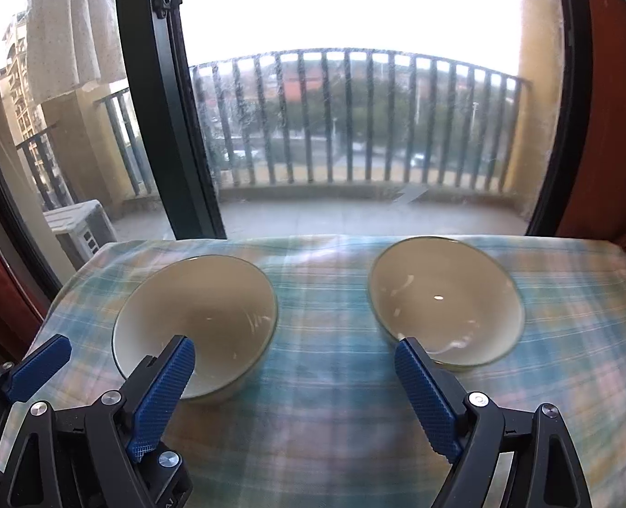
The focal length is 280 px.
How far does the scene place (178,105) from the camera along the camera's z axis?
38.1 centimetres

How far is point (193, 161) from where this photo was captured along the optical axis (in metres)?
0.453

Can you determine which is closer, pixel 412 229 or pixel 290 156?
pixel 290 156

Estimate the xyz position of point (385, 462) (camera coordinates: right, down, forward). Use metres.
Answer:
(0.053, 0.143, 0.152)

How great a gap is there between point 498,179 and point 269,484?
58.1 centimetres

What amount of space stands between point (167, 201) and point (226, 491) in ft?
1.540

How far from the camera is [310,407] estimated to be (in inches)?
7.43

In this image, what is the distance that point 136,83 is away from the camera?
319 mm

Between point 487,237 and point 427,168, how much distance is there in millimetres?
194

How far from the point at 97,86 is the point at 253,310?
45.17 inches

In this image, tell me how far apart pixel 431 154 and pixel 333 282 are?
1.046ft

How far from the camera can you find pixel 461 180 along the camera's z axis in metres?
0.465

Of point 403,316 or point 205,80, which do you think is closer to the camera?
point 403,316

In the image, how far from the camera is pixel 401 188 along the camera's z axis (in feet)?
1.622

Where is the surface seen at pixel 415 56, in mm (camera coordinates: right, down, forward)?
(165, -307, 339)

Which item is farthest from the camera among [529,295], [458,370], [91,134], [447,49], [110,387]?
[91,134]

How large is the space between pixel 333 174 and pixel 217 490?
48.0 centimetres

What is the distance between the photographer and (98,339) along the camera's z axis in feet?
0.755

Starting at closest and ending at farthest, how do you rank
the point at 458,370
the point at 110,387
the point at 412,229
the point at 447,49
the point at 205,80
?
the point at 458,370 < the point at 110,387 < the point at 447,49 < the point at 205,80 < the point at 412,229

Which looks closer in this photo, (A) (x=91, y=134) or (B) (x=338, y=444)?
(B) (x=338, y=444)

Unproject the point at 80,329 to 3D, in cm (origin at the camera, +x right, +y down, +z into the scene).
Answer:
(-26.8, 8.6, 23.7)

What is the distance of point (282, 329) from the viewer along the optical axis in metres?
0.247

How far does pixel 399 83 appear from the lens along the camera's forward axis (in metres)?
0.374
